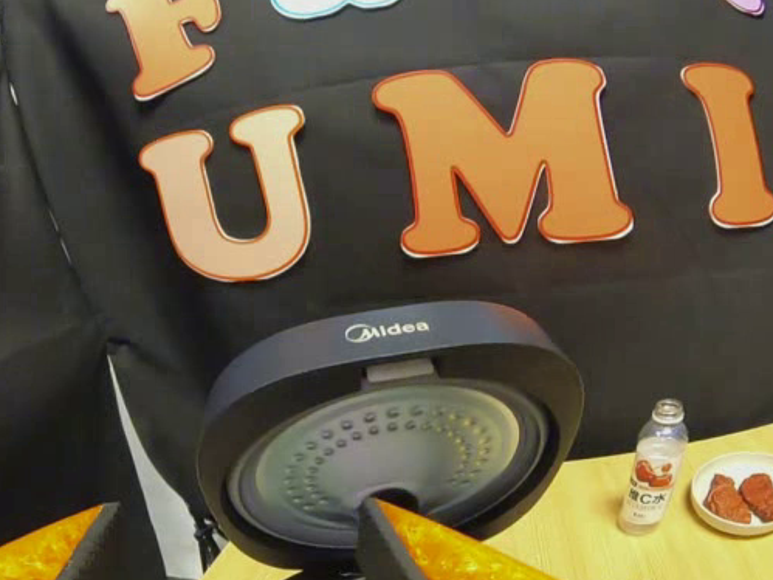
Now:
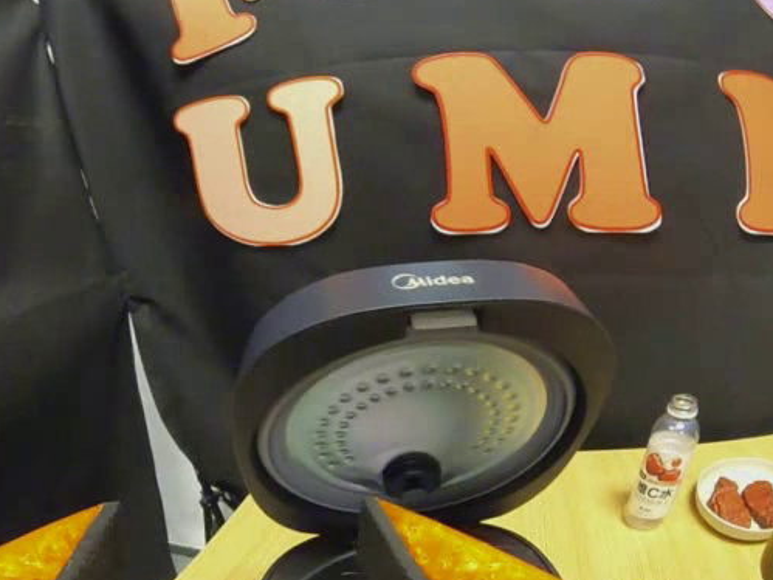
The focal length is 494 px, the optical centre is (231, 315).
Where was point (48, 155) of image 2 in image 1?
[17, 199]
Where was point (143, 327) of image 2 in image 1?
[122, 368]
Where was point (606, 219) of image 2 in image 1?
[577, 229]
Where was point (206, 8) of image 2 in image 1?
[165, 41]
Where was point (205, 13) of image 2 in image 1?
[163, 46]
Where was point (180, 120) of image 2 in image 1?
[145, 158]
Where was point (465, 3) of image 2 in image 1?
[420, 19]
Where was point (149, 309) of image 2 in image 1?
[127, 350]
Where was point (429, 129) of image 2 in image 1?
[393, 152]
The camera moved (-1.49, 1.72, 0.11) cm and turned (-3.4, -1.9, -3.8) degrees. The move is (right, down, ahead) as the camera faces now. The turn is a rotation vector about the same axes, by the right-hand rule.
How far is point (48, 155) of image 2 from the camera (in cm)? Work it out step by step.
Match in image 1: (17, 199)
Lens distortion: too large to triangulate
Depth: about 94.7 cm
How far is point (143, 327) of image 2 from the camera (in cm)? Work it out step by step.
Match in image 1: (122, 368)
Lens distortion: too large to triangulate
Depth: about 111.6 cm
